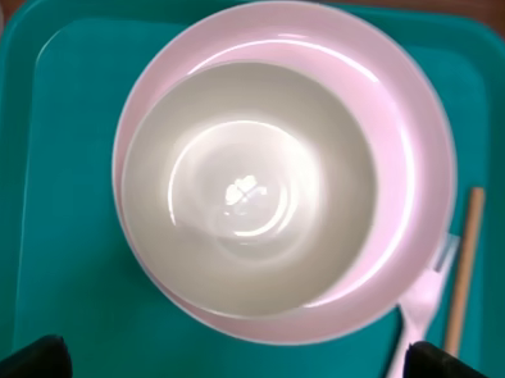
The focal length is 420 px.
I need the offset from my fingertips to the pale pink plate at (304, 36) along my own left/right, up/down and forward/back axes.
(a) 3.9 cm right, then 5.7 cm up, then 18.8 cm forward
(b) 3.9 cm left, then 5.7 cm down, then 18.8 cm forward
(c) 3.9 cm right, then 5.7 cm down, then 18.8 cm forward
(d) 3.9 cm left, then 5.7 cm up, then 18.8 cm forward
(a)

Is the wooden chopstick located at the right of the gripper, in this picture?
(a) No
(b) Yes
(b)

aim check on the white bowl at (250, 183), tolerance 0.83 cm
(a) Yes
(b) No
(b)

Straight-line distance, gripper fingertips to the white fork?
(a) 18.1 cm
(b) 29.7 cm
(a)

